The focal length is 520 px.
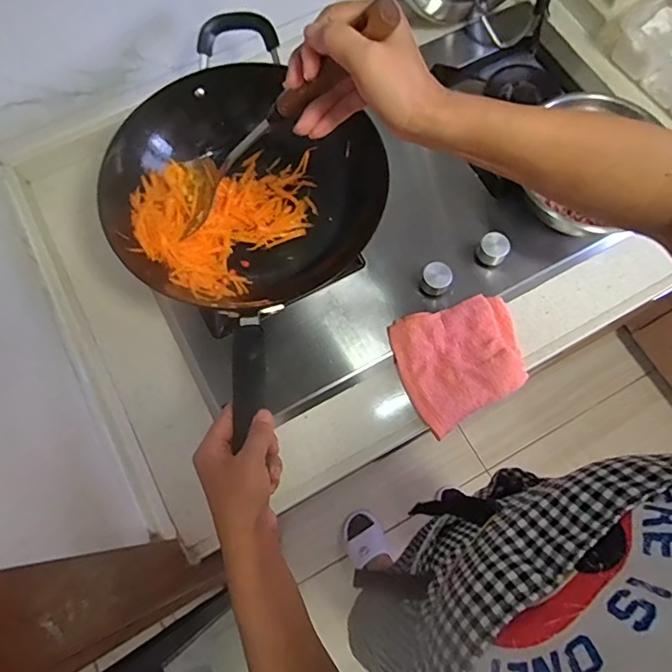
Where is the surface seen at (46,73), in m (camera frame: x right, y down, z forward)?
(-0.358, -0.326, 0.640)

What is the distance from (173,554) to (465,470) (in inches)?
38.96

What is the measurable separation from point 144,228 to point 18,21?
0.282 m

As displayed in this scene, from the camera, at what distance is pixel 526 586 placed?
0.972 ft

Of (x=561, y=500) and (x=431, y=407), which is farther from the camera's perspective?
(x=431, y=407)

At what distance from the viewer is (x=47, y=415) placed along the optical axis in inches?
18.52

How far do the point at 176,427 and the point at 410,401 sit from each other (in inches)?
11.39

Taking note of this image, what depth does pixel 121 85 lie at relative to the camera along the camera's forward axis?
2.272 feet

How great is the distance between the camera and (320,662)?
410 mm

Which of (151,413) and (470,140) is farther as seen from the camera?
(151,413)

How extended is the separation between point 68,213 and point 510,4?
77.2cm

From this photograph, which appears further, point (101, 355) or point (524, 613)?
point (101, 355)

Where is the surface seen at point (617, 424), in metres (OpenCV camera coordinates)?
(0.837, 0.263, 1.536)

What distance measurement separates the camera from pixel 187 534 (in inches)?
23.39

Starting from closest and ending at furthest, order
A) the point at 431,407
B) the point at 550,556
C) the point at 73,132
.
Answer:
1. the point at 550,556
2. the point at 431,407
3. the point at 73,132

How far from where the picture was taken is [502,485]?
580mm

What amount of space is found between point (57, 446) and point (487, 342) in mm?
489

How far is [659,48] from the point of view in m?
0.727

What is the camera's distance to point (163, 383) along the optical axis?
644 millimetres

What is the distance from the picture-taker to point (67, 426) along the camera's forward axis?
496 mm

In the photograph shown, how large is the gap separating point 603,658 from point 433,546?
0.297 meters

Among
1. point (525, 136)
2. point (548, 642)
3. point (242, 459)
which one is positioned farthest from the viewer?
point (242, 459)

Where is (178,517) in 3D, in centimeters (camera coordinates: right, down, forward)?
(-18.3, 21.1, 60.0)
